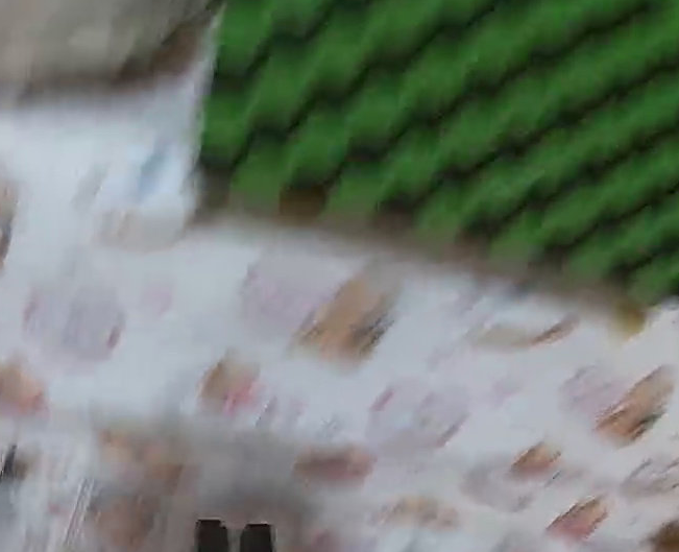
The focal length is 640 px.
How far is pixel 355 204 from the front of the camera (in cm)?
18.4

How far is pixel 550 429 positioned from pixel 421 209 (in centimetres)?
12.3

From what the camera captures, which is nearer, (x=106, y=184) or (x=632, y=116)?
(x=632, y=116)

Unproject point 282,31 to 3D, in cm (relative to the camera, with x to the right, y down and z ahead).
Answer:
(-1.3, -6.4, 15.9)

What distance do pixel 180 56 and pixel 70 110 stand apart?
0.057 meters

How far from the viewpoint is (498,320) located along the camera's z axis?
0.749 feet

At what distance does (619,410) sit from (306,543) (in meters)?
0.143

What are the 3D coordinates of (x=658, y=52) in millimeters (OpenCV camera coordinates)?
(94, -67, 163)

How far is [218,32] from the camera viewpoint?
0.158 meters

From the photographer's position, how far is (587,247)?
19.3cm

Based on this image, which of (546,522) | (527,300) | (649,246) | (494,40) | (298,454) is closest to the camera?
(494,40)

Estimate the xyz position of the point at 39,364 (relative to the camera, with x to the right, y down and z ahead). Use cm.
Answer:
(-11.4, 3.2, 22.3)

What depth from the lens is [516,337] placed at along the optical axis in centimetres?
23.2

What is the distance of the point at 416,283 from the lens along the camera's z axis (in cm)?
22.0

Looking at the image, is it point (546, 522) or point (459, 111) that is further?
point (546, 522)

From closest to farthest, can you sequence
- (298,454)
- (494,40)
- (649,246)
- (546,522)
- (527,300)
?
1. (494,40)
2. (649,246)
3. (527,300)
4. (298,454)
5. (546,522)

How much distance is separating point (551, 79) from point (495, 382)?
0.119 meters

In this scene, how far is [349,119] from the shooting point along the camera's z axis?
0.172 metres

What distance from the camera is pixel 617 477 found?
269 millimetres

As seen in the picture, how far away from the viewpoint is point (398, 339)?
0.229 meters

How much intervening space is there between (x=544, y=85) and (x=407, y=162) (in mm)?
46

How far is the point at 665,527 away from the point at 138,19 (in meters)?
0.345

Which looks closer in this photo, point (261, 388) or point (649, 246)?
point (649, 246)
